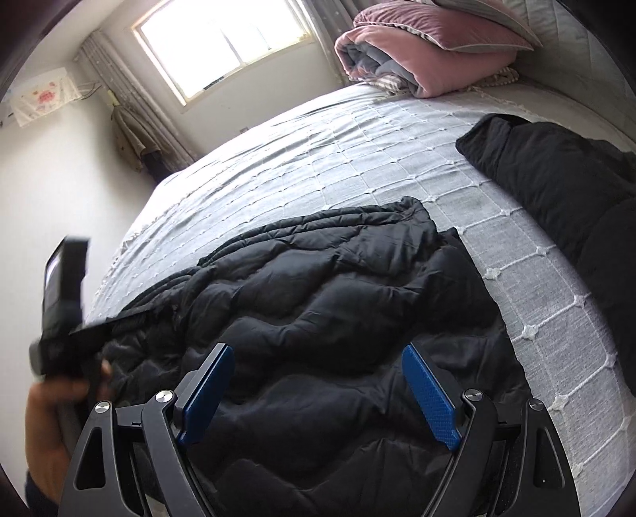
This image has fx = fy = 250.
| the puffy black jacket near (338, 318) or the bed near (318, 159) farther away | The bed. |
| the point at (178, 296) z distance from camera | 24 cm. |
| straight-line distance the puffy black jacket near (338, 318) to the bed near (318, 159) | 44 cm. |
| distance from camera to the point at (237, 387) | 16 cm. |
| lens-to-point at (127, 185) distance | 158 cm. |
